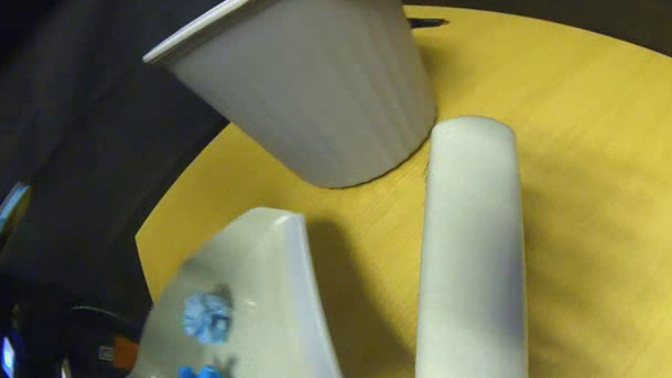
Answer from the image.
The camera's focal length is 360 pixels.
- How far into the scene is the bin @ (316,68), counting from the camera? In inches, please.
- 8.3 inches, roughly.
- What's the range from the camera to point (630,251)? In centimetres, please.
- 17.1 centimetres.
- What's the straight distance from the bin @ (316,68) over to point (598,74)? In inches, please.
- 10.8 inches
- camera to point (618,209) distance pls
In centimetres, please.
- The camera is 19.3 centimetres from point (618,209).
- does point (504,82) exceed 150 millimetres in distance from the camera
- yes
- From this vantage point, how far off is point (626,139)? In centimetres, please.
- Somewhere near 22.2 centimetres.
